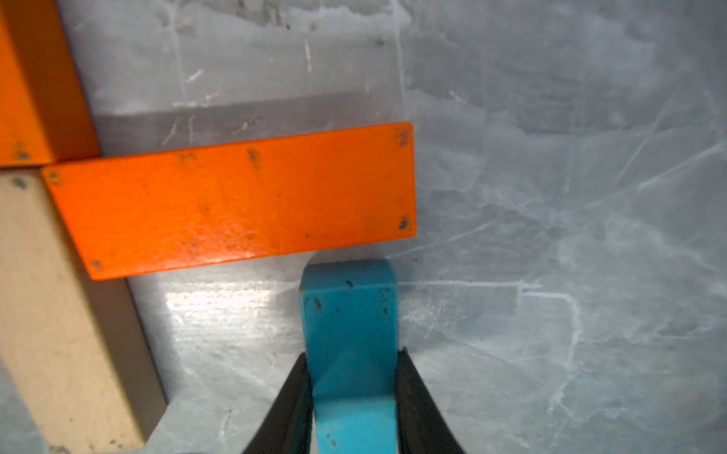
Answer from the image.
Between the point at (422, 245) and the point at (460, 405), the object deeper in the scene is the point at (460, 405).
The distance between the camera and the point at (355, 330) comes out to 7.9 cm.
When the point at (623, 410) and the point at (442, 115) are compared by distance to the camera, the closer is the point at (442, 115).
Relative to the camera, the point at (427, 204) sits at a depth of 8.5 cm.
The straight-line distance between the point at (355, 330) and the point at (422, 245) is 3.5 cm.
